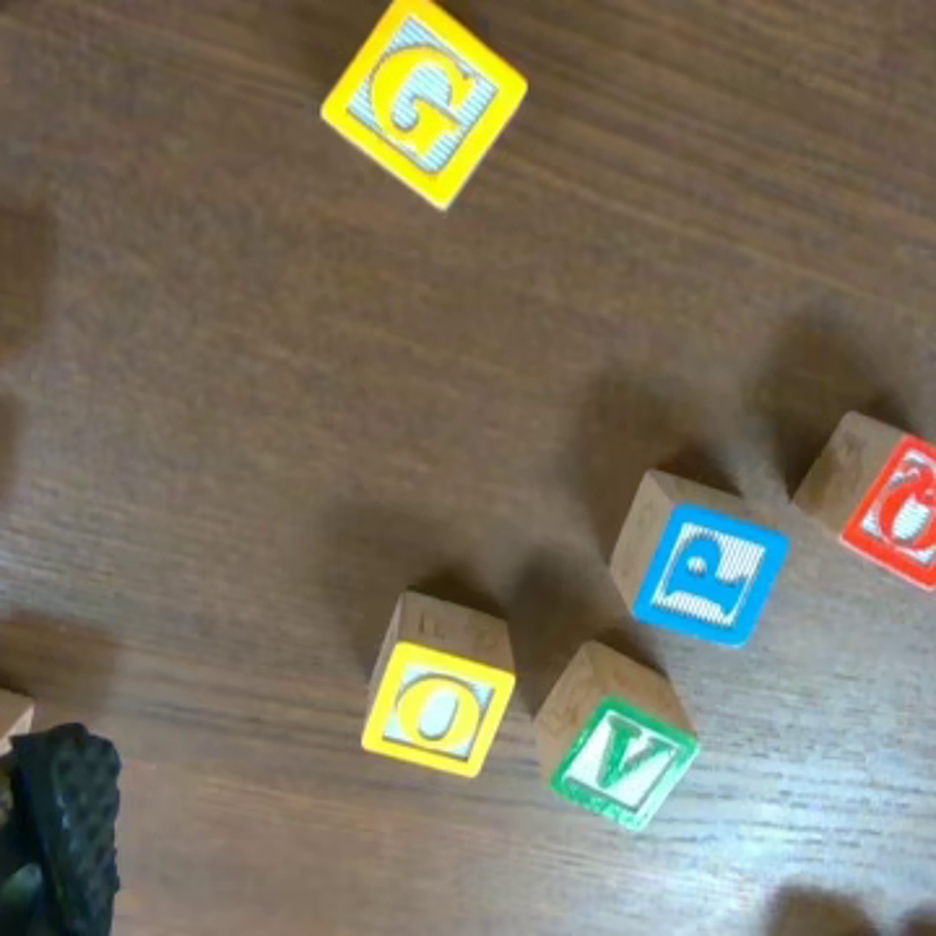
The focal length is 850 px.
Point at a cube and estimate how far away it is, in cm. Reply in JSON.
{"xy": [422, 102], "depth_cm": 16.7}
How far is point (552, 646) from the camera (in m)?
0.235
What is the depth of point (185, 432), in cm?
21.1
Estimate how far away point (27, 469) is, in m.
0.209
